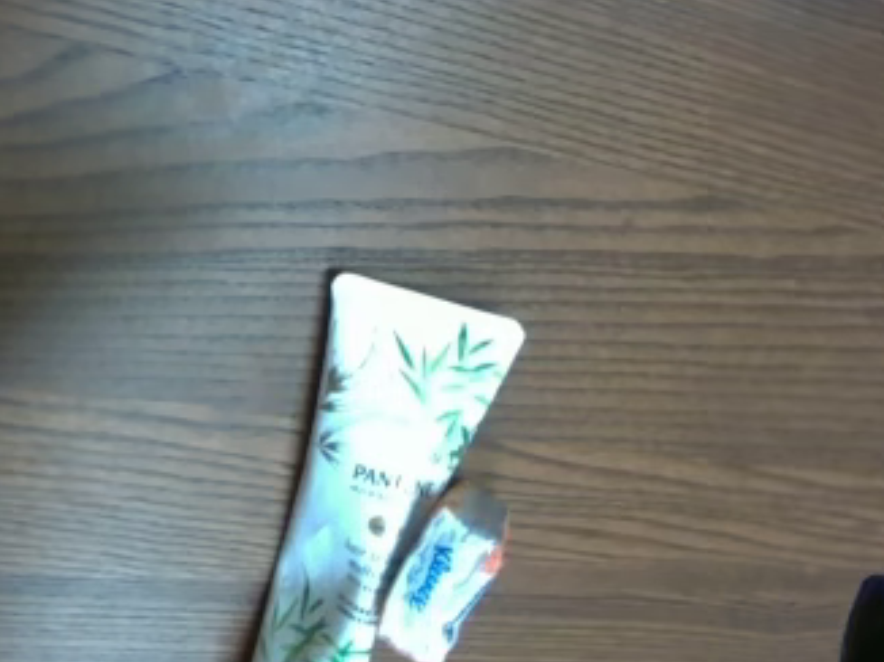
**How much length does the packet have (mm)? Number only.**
70

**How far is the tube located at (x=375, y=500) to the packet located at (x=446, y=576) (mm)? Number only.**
39

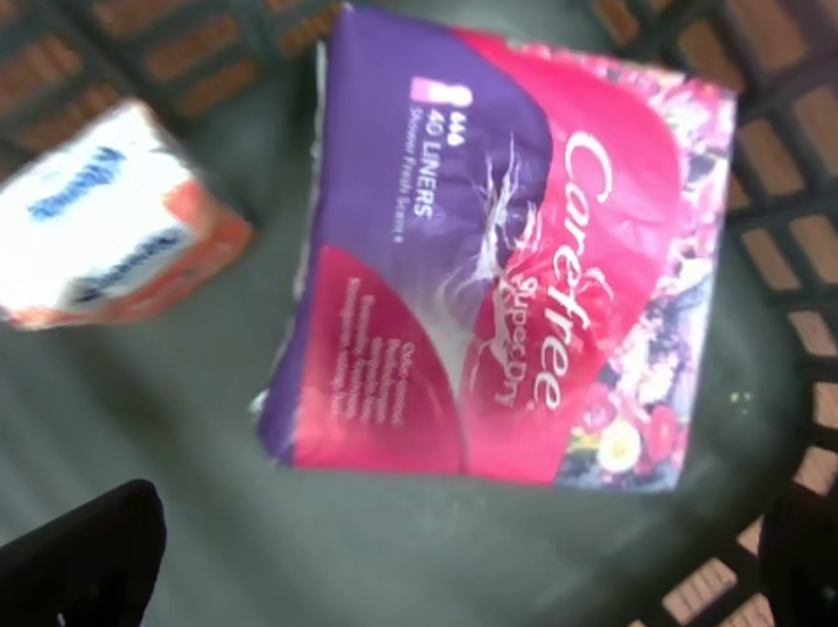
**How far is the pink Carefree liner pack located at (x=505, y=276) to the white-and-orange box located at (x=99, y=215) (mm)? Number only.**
98

